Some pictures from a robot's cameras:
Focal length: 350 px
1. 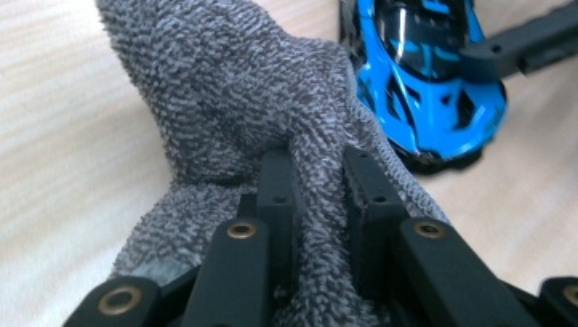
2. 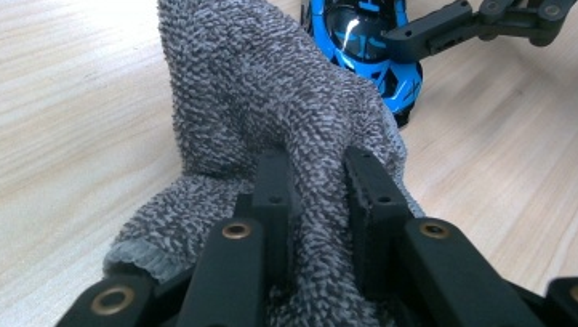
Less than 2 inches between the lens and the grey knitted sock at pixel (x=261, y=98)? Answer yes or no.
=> no
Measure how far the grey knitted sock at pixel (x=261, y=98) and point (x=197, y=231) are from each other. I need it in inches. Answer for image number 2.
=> about 1.4 inches
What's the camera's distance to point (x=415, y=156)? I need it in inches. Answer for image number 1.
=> about 5.4 inches
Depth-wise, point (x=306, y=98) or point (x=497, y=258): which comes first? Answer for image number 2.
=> point (x=306, y=98)
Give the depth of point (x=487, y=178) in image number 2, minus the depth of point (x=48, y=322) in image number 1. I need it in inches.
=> 3.7 inches
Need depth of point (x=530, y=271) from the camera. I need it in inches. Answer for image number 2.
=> about 6.8 inches
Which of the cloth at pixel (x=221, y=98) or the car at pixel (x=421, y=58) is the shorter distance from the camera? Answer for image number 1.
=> the cloth
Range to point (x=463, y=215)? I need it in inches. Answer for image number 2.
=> about 7.1 inches
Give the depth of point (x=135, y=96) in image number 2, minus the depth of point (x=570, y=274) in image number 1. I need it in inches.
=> 1.3 inches
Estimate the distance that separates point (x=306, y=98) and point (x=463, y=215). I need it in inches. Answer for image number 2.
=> about 5.3 inches
